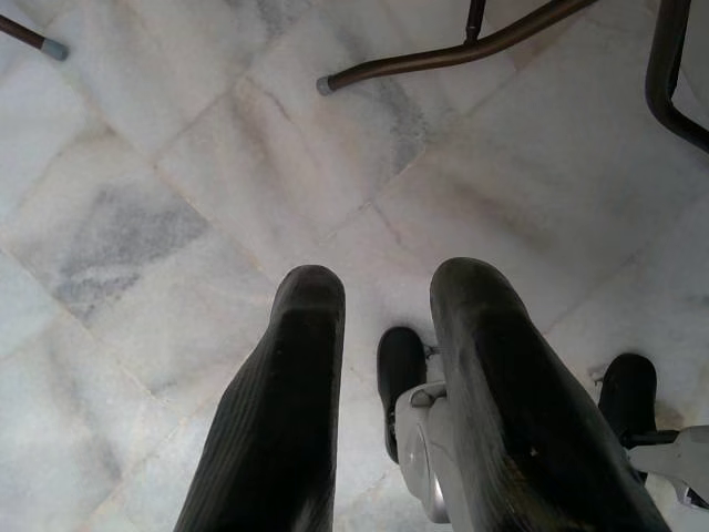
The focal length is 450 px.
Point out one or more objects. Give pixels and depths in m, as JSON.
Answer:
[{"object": "tiled floor", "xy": [166, 166], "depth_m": 0.694}]

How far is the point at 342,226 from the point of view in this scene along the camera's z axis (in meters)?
0.68

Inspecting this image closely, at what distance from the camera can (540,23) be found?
47.9 cm

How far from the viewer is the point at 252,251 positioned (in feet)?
2.23

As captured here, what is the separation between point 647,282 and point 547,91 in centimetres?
31.5

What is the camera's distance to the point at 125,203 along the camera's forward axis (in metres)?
0.69

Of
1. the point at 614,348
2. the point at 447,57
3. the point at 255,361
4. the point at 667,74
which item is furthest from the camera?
the point at 614,348

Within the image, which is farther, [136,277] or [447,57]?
[136,277]

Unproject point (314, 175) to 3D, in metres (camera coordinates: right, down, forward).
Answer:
(-0.065, -0.133, 0.682)

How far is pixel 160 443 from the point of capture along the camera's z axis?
676 mm

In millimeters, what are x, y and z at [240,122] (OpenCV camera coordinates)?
(-177, -216, 691)

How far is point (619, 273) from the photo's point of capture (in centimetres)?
65.6

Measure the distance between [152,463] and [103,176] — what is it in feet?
1.45

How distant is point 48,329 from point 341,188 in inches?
19.70

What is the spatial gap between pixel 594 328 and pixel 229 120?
62.5cm

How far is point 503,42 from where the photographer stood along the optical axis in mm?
524

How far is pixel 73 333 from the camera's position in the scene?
692mm
